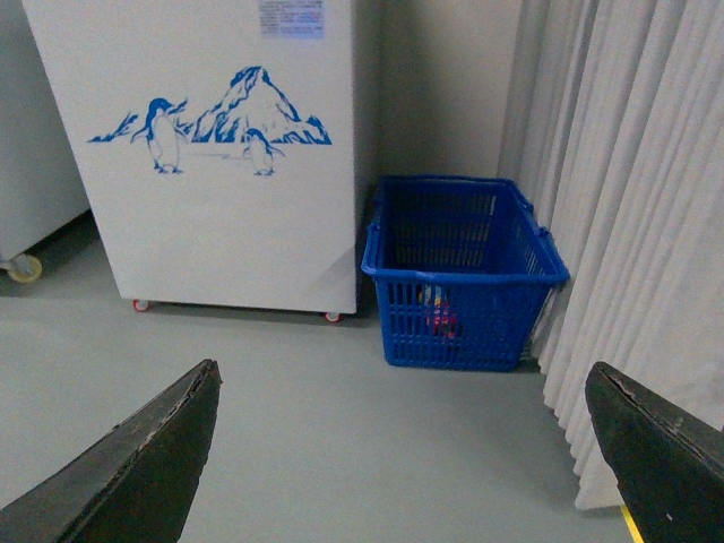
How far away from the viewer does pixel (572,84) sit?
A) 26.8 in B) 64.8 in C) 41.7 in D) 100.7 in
A
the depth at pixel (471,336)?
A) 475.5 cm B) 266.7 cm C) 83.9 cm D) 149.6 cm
C
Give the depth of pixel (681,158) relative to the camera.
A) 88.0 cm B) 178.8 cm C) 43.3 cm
C
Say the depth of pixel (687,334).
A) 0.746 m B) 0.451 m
B
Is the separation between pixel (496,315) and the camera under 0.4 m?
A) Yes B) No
B
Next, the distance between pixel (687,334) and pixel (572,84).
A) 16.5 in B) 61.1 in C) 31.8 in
A
